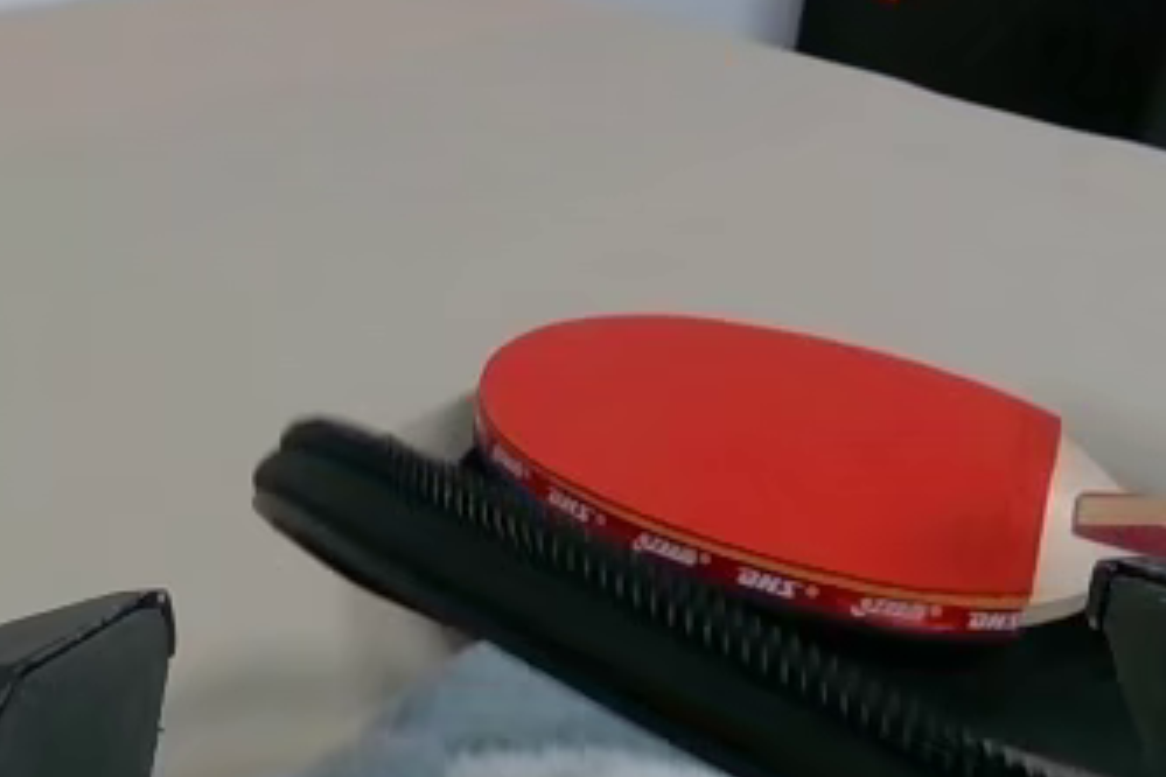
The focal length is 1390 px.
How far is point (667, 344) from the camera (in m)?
0.36
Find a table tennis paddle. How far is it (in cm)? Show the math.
Location: (831, 477)
Opposite edges: (477, 390), (1102, 546)
Size in the image = √((1102 − 477)² + (546 − 390)²) = 644 px
Actual size ≈ 14.3 cm
Depth = focal length × actual size / size in the image = 1390 × 14.3 / 644 = 30.9 cm
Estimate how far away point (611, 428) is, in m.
0.32
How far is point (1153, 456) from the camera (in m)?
0.39
